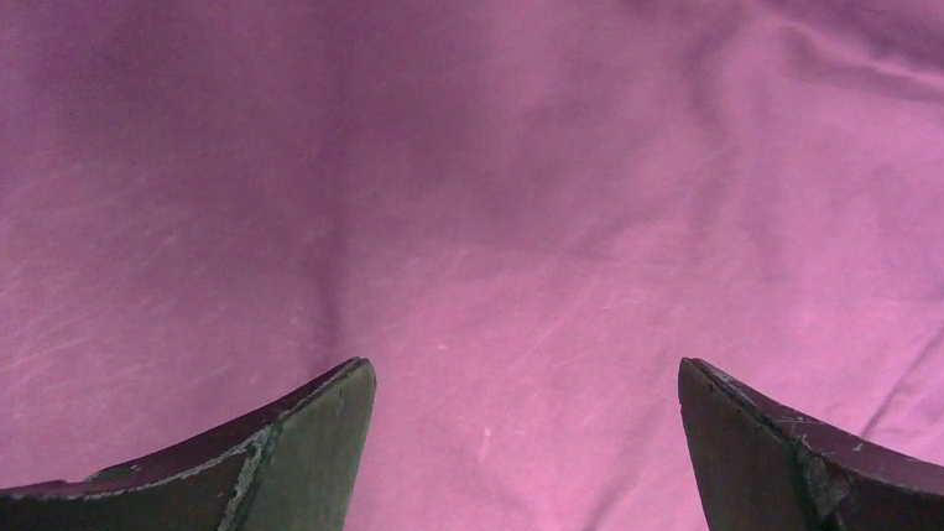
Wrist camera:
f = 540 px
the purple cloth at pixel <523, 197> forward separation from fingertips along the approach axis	2.2in
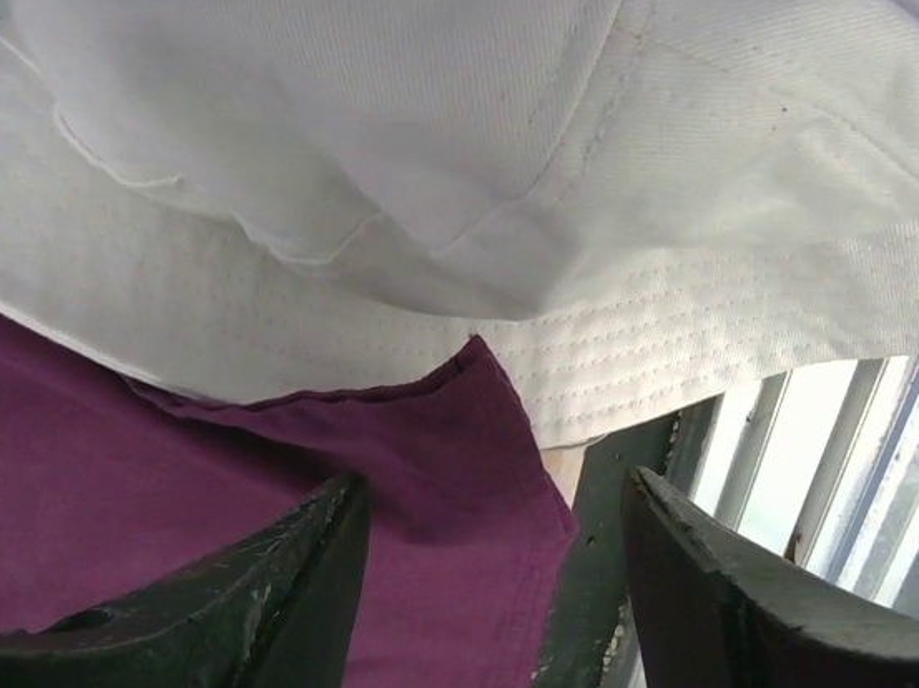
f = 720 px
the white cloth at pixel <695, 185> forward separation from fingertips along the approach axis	0.5in
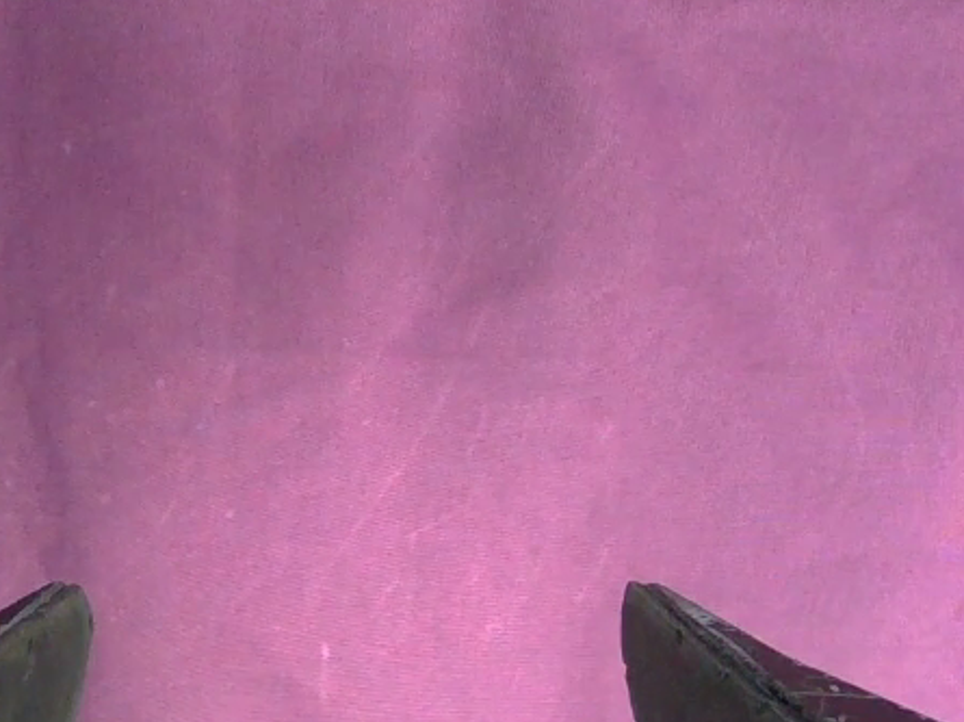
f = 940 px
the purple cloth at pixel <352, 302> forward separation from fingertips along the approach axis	3.4in
